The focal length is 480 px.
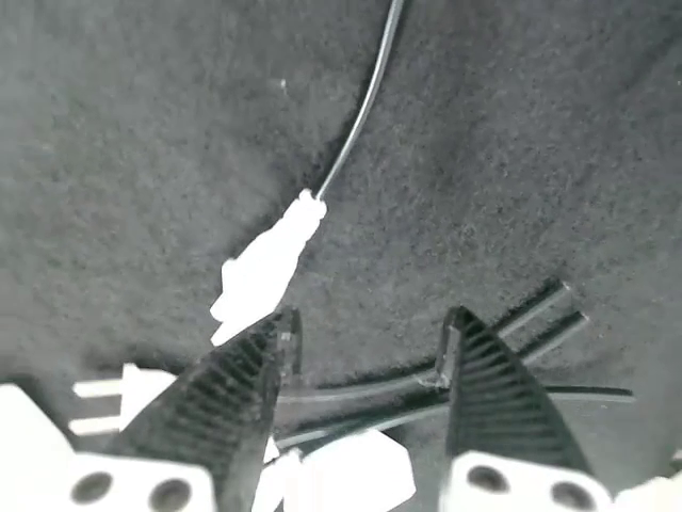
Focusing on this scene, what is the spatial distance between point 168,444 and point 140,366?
0.330 feet

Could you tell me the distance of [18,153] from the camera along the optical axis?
127mm

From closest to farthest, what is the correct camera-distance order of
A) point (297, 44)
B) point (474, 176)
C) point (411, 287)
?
1. point (297, 44)
2. point (474, 176)
3. point (411, 287)

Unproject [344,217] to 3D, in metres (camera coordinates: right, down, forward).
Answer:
(0.003, -0.010, 0.147)

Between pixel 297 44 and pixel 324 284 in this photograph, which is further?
pixel 324 284

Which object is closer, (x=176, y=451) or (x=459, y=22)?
(x=176, y=451)

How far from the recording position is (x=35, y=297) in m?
0.15

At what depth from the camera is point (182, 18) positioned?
0.11 metres

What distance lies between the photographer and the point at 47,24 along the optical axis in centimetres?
11.1

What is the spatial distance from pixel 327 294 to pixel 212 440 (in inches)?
3.23

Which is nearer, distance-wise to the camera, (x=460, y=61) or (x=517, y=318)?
(x=460, y=61)

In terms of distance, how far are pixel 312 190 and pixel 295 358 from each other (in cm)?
4.8

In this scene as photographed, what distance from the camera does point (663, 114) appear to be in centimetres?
13.6

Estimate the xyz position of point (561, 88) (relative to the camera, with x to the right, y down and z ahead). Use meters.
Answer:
(0.060, -0.043, 0.129)

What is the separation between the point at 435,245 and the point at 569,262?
4.8 cm

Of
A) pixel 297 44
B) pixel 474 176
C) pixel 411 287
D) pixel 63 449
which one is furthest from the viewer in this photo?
pixel 63 449

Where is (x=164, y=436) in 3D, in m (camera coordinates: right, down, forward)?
(-0.030, 0.033, 0.085)

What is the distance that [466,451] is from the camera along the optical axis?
0.08 meters

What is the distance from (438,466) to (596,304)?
106 mm

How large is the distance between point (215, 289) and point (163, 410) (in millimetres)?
70

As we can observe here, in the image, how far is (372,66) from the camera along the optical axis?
122 mm

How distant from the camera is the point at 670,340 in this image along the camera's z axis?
190mm

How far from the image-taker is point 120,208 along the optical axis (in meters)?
0.14
